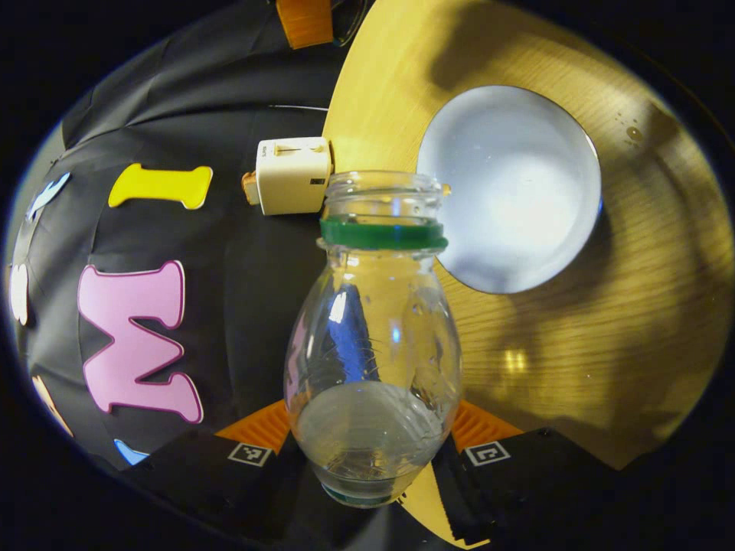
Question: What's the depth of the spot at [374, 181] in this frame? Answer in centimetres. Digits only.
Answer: 6.7

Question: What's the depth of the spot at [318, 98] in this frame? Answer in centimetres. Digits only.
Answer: 49.3

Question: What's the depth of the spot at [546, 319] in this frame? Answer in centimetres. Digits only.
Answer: 10.4

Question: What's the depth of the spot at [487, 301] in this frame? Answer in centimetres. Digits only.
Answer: 14.7

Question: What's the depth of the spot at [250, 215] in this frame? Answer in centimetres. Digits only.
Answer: 48.2

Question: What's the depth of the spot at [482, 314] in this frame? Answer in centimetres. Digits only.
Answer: 15.2

